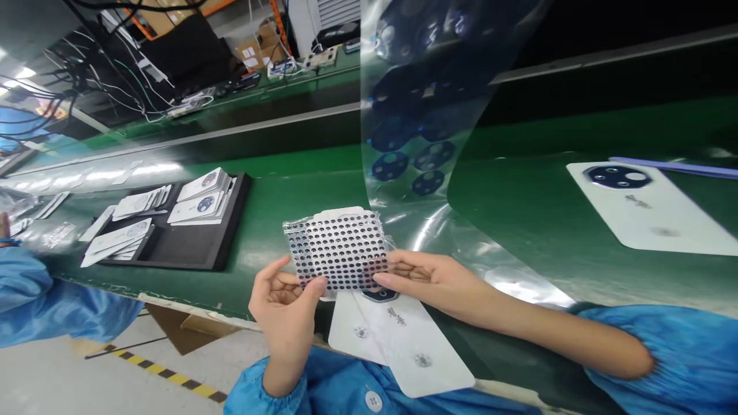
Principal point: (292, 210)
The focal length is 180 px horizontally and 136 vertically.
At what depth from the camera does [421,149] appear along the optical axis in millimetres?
226

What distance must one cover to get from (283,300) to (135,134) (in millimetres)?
1407

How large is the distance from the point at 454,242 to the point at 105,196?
1.037 meters

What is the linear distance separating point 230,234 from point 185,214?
0.524 ft

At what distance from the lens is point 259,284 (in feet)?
0.722

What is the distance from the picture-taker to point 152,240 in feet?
1.532

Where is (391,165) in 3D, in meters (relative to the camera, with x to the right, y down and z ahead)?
(0.129, -0.078, 0.238)

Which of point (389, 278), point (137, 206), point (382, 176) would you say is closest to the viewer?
point (389, 278)

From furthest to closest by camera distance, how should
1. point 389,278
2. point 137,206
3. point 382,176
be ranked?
point 137,206, point 382,176, point 389,278

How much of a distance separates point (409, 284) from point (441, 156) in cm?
21.1

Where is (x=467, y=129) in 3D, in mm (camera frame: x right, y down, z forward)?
(199, -122, 208)

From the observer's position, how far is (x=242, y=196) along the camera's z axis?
432 millimetres

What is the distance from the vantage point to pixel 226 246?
0.366 m

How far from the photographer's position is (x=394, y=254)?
0.210 meters

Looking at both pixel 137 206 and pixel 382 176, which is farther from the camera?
pixel 137 206

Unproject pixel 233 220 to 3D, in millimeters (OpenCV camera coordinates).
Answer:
(-125, 28, 390)

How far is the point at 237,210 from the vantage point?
1.346ft

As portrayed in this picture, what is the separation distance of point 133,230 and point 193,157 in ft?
2.941

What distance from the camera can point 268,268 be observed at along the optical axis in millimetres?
225

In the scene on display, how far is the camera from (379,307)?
9.36 inches

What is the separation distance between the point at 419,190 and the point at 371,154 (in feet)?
0.368
